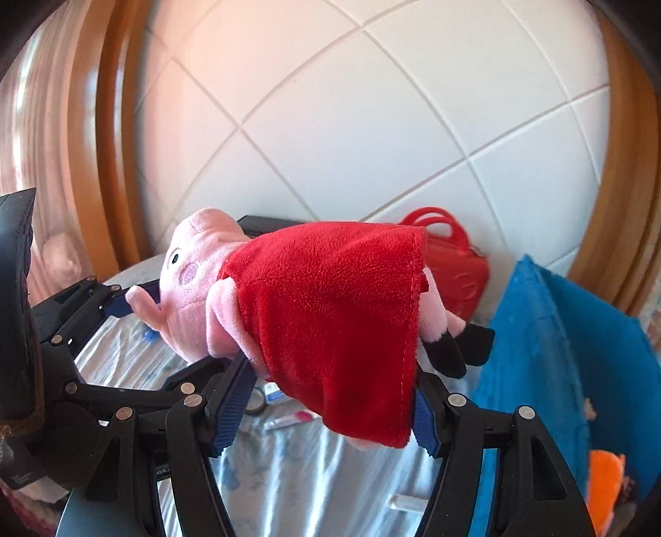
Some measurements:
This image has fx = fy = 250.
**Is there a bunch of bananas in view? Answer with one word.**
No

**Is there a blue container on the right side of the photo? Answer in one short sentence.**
Yes, there is a blue container on the right.

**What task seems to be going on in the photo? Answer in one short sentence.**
A gripper seems to be picking up or moving a plush pig toy.

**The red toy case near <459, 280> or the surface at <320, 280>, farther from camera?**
The red toy case near <459, 280>

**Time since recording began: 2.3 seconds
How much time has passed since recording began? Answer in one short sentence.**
2.3 seconds have passed since recording began.

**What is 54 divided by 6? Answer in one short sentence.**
54 divided by 6 is 9.

